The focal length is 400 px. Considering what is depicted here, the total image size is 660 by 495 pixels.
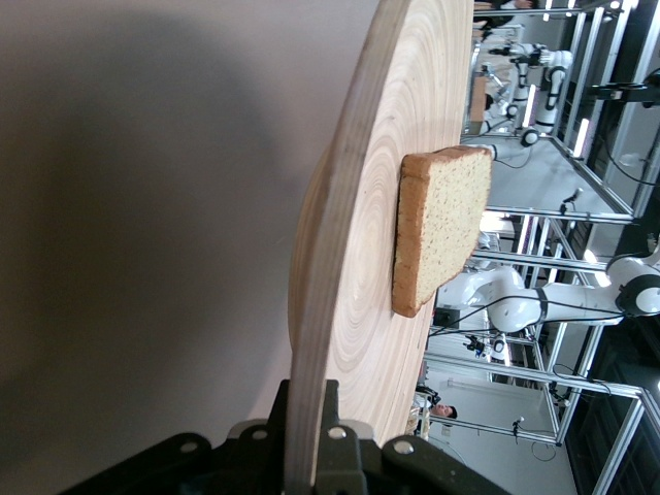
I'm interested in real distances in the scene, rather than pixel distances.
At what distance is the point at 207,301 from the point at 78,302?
0.10 metres

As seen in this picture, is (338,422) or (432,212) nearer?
(338,422)

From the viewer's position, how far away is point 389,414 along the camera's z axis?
256mm

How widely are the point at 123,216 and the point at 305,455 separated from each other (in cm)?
14.3

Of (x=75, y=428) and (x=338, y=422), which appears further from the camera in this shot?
(x=75, y=428)

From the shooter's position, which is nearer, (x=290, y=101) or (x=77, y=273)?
(x=77, y=273)

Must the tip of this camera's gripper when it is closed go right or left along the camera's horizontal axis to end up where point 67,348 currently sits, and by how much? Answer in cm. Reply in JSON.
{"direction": "left", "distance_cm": 9.9}

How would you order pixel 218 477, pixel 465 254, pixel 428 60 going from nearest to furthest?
pixel 218 477
pixel 428 60
pixel 465 254

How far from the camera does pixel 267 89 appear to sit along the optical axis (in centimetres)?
31.4

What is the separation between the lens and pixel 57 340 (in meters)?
0.16

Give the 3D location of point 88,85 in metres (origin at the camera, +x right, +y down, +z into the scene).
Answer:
(-0.100, -0.068, 0.162)

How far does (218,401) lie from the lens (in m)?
0.29

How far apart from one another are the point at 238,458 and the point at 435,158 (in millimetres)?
150

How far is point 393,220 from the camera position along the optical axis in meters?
0.20

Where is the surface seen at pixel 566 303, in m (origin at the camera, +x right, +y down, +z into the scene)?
(0.677, 0.150, 1.151)

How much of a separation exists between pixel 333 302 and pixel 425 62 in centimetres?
13.1

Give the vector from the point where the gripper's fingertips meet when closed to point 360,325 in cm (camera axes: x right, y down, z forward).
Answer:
(2.3, -2.8, 2.2)

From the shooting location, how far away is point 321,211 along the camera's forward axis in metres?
0.10

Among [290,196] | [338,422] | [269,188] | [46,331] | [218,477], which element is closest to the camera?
[218,477]

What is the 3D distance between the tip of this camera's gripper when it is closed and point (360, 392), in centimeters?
4.7

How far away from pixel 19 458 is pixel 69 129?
0.13 meters

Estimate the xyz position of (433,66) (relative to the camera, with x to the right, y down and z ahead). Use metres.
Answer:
(0.047, -0.087, 0.185)

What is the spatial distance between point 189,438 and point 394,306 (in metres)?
0.13

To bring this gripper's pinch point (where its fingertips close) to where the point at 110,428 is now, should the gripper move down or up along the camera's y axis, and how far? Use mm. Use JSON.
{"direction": "down", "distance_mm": 23}

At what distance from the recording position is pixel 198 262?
250 mm

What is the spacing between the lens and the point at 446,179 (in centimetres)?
20.1

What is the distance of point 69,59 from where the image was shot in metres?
0.15
